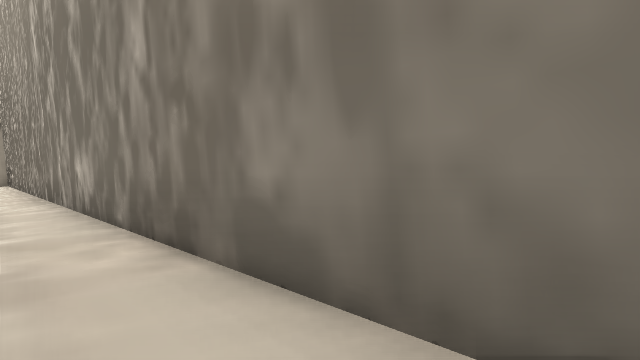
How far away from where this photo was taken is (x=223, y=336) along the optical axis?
14.7 centimetres

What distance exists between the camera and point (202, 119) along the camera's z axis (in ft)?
0.813

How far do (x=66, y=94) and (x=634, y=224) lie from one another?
615mm

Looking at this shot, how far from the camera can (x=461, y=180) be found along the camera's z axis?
4.59 inches

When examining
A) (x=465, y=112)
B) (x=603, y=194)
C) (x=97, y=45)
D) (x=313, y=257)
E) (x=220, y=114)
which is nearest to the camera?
(x=603, y=194)

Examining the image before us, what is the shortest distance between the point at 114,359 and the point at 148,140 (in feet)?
0.689

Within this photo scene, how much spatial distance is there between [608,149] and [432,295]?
0.053m

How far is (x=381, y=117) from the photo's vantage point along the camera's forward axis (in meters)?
0.138

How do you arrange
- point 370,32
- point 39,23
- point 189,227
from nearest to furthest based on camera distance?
point 370,32, point 189,227, point 39,23

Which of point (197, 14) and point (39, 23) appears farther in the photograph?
point (39, 23)

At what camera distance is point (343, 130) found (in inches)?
6.01

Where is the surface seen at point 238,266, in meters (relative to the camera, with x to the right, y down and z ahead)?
(-0.031, 0.033, 0.228)

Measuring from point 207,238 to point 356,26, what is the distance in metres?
0.143

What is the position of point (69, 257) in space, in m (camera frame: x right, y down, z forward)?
(-0.128, 0.040, 0.304)

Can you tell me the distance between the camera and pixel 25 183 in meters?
1.400

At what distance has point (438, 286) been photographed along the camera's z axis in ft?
0.413

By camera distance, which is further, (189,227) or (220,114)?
(189,227)

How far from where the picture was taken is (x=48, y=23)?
68.6 cm

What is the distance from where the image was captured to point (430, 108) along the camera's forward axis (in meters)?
0.122

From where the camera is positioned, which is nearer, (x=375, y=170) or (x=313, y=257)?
(x=375, y=170)

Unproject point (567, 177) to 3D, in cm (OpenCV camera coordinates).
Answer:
(4.0, 0.0, 9.5)

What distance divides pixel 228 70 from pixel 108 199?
0.280 m
